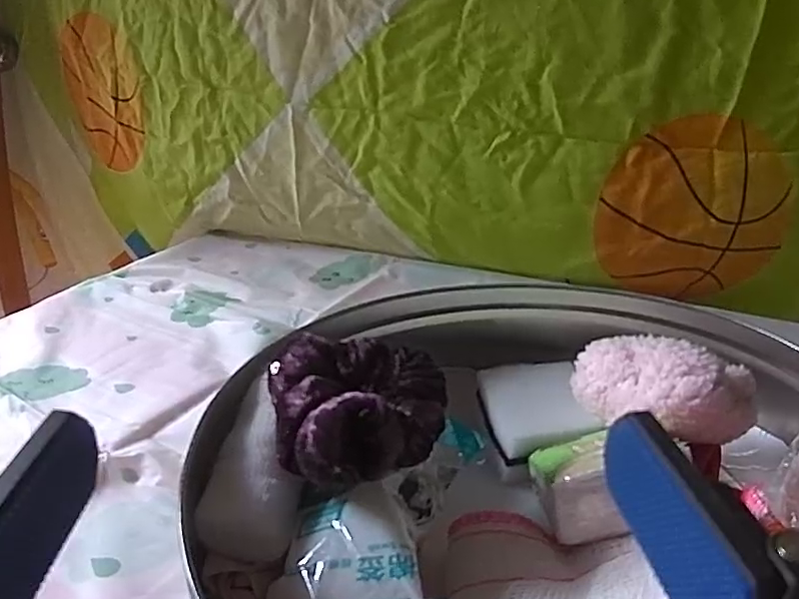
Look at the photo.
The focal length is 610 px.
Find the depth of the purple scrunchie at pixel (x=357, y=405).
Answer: approx. 175 mm
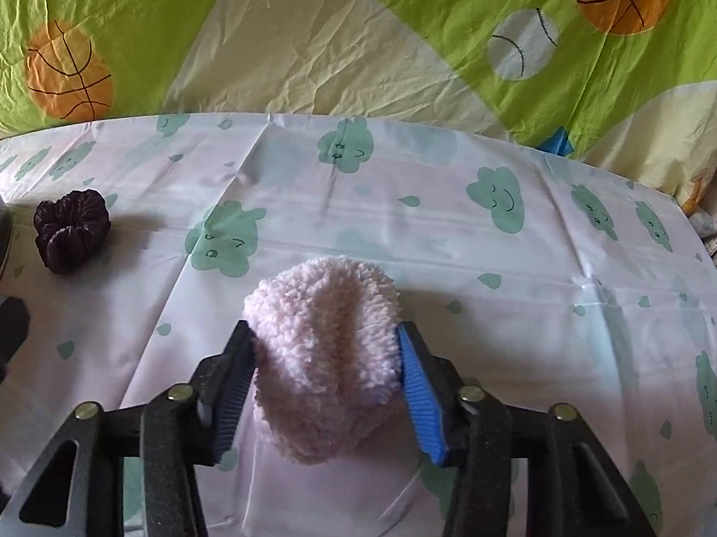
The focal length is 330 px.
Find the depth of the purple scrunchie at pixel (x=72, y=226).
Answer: approx. 163 mm
